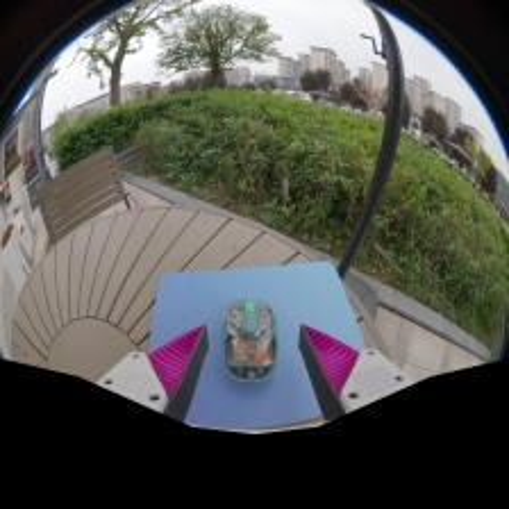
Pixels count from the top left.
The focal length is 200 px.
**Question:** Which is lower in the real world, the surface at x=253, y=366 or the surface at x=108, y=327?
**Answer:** The surface at x=108, y=327.

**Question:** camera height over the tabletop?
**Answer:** Approx. 22.3 cm.

